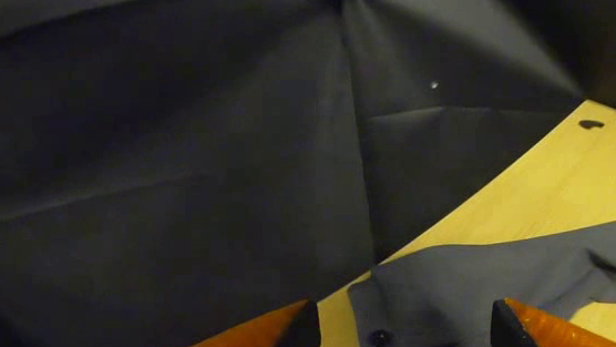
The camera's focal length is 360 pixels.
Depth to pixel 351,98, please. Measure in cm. 59.3 centimetres
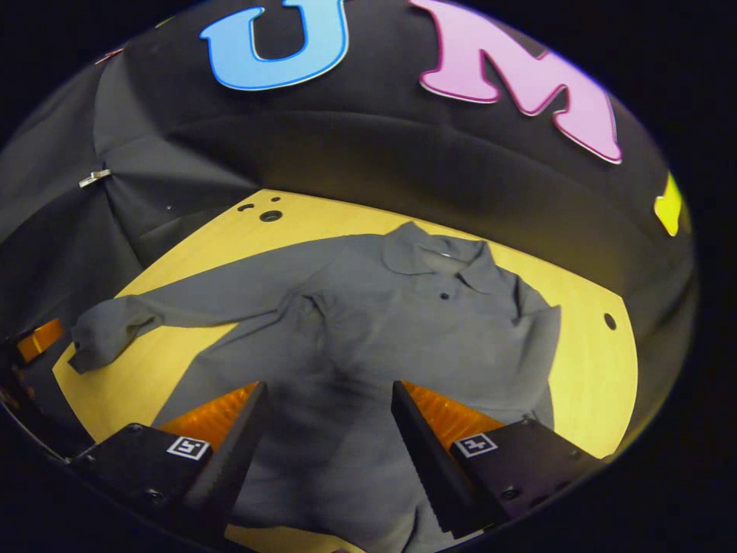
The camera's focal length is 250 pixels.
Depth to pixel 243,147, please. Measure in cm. 47.3 centimetres
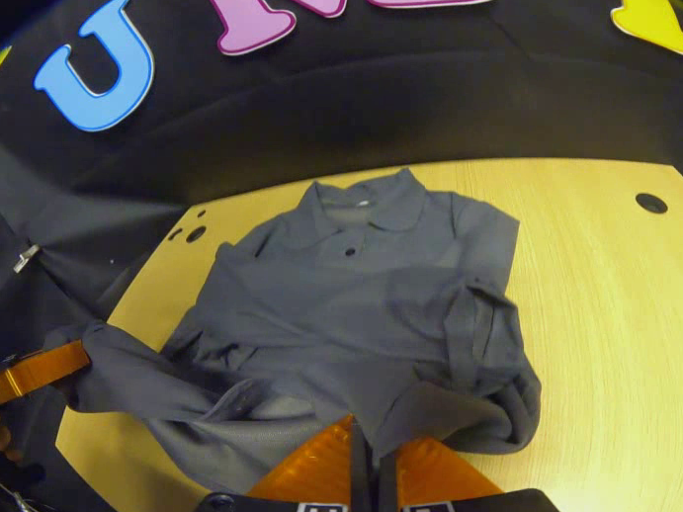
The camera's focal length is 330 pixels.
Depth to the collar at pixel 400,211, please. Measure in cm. 44.6 centimetres
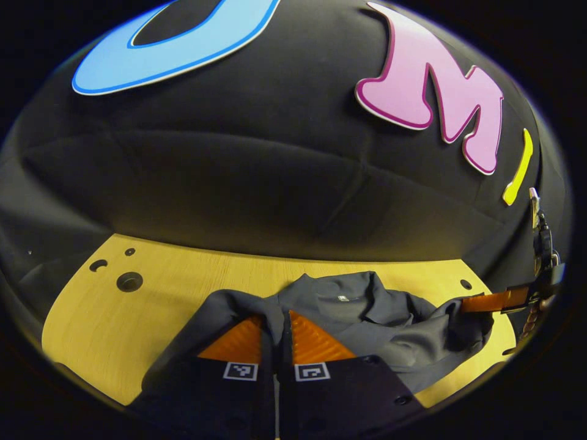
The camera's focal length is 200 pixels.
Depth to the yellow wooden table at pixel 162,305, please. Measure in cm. 22.2 centimetres
